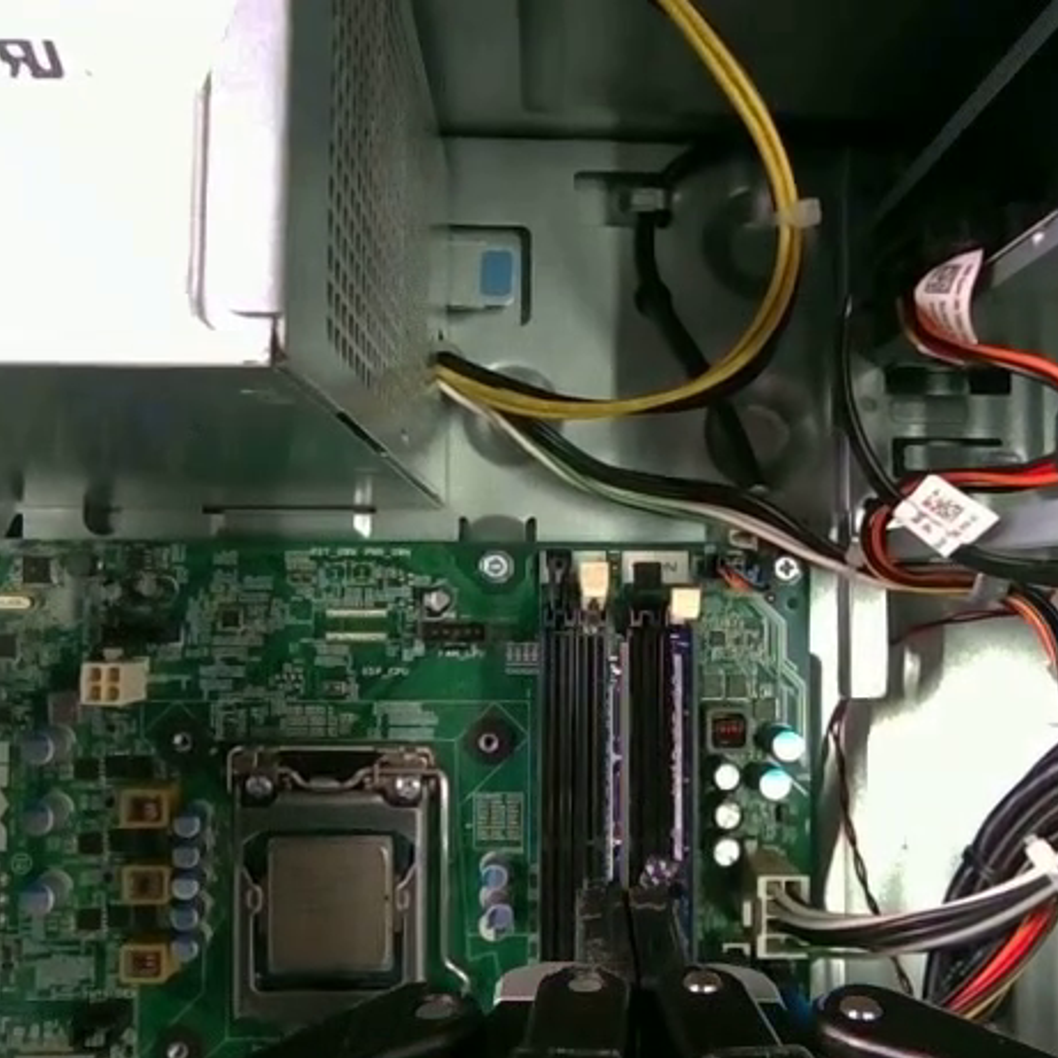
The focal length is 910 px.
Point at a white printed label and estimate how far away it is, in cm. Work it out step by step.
Location: (937, 515)
Edge pixels: (911, 494), (975, 539)
Apparent size = √((975 − 911)² + (539 − 494)²) = 78 px
Physical size ≈ 1.3 cm
Distance from the camera = focal length × physical size / apparent size = 910 × 1.3 / 78 = 15.2 cm
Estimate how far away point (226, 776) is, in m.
0.22
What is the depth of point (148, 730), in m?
0.22
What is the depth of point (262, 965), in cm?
21.6
